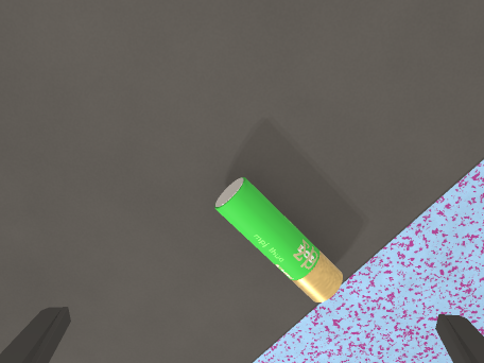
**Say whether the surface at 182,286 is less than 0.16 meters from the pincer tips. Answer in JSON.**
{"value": true}

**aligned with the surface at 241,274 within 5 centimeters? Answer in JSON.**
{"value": true}

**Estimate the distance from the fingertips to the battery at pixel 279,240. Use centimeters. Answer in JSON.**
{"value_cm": 3.9}

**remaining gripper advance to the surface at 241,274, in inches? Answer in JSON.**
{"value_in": 2.0}

